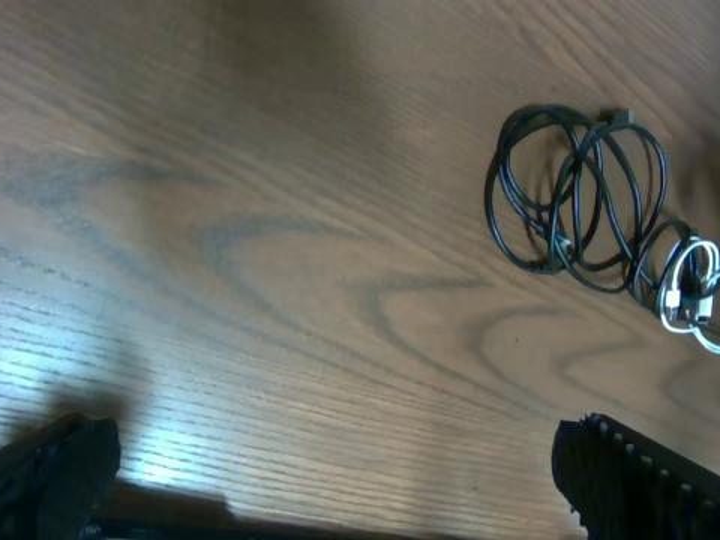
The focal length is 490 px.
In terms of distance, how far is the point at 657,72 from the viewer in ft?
1.435

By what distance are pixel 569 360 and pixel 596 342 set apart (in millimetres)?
34

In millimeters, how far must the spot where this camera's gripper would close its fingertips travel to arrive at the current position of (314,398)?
236

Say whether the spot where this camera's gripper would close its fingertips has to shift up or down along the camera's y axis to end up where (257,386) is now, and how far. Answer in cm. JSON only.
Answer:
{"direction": "down", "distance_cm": 4.0}

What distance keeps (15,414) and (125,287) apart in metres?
0.088

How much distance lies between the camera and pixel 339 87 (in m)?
0.314

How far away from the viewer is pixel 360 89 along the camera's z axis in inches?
12.61

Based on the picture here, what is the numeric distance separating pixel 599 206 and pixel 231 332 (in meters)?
0.318

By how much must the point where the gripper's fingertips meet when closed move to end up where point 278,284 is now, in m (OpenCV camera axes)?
(-0.047, -0.025, 0.212)

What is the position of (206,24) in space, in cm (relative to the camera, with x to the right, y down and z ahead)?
(-8.9, -14.2, 27.7)

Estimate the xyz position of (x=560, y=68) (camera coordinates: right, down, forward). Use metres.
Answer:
(0.158, -0.160, 0.390)

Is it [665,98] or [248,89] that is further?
[665,98]

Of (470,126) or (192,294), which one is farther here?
(470,126)

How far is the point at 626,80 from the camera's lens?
422 mm

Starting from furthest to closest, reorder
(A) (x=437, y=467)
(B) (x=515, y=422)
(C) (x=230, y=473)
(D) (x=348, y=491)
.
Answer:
(B) (x=515, y=422) → (A) (x=437, y=467) → (D) (x=348, y=491) → (C) (x=230, y=473)

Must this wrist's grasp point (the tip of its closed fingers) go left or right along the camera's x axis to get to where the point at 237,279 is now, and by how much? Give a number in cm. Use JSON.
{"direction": "left", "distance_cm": 7.0}

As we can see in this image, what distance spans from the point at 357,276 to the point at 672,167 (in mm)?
329

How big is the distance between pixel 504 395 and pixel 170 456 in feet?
0.827

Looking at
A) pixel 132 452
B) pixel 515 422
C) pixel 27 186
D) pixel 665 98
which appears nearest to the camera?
pixel 27 186

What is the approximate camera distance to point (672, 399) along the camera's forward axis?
48.1cm

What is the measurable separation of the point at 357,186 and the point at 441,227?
2.82 inches

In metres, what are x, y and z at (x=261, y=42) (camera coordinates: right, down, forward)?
(-0.060, -0.137, 0.291)

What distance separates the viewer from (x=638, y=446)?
7.8 centimetres

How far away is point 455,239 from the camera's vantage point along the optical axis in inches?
14.19

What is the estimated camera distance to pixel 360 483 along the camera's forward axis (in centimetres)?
34.4

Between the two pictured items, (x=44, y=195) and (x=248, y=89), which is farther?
(x=248, y=89)

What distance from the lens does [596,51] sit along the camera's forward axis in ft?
1.329
